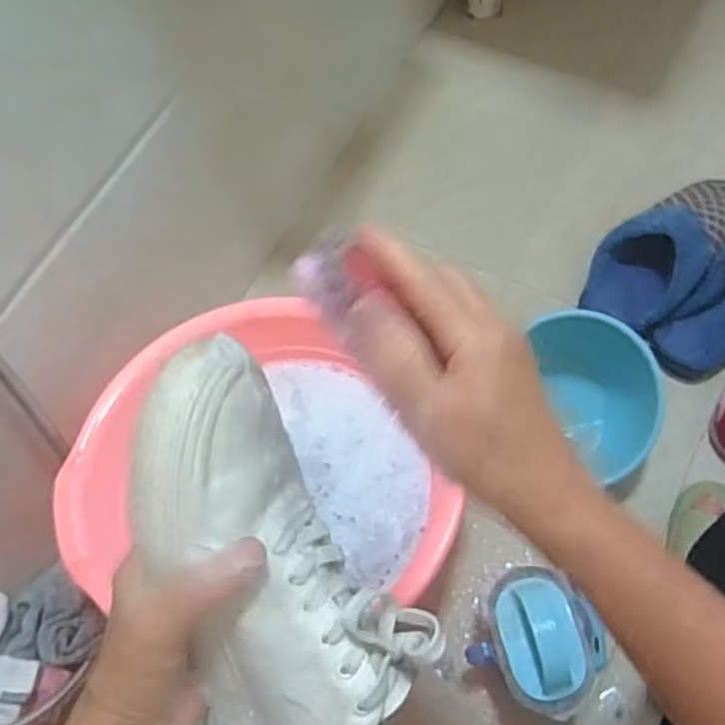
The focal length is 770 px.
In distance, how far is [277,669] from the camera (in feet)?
1.135

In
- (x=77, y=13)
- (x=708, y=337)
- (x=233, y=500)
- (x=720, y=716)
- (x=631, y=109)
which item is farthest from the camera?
(x=631, y=109)

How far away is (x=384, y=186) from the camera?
1082 mm

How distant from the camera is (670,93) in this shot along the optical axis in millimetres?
1135

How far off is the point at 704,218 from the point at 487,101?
39.6cm

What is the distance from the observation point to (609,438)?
834 millimetres

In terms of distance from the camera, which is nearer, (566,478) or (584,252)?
(566,478)

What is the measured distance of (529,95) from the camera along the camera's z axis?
45.93 inches

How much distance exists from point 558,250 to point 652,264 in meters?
0.158

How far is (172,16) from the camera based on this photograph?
0.762 m

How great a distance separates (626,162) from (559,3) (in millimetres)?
303

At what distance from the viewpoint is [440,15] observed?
125.0 cm

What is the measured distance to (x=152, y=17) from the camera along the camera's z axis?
0.744m

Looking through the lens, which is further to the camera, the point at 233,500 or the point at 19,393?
the point at 19,393

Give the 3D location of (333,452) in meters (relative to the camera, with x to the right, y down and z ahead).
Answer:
(-0.028, 0.097, 0.811)

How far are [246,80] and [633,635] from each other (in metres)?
0.732

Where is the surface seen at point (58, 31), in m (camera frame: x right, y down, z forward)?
(-0.228, -0.249, 0.672)

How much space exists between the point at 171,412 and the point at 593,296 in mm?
723

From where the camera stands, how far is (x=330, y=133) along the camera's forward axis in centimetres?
104.5

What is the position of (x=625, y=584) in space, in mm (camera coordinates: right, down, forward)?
(106, 89, 292)

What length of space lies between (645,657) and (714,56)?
1100 mm

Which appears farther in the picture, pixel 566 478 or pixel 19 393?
pixel 19 393

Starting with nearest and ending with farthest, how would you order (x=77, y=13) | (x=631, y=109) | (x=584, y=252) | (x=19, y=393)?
(x=77, y=13), (x=19, y=393), (x=584, y=252), (x=631, y=109)
